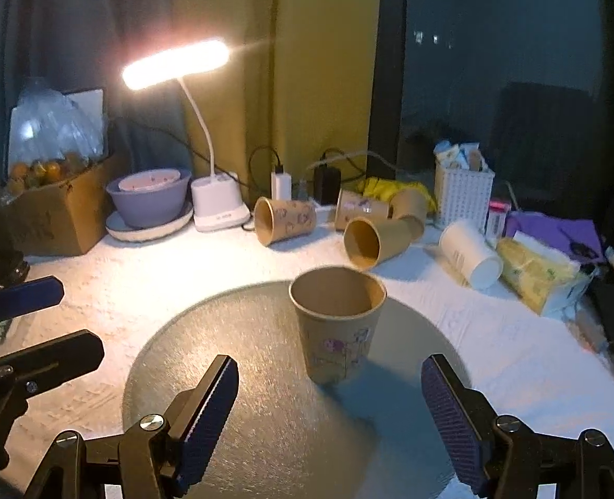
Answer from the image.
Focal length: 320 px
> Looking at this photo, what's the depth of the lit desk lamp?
Approx. 566 millimeters
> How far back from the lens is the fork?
No fork in view, so I can't say.
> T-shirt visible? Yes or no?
No
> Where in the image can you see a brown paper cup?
(336,329)
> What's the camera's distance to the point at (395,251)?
Approx. 431 millimeters
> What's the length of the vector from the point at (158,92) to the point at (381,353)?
Approx. 603 millimeters
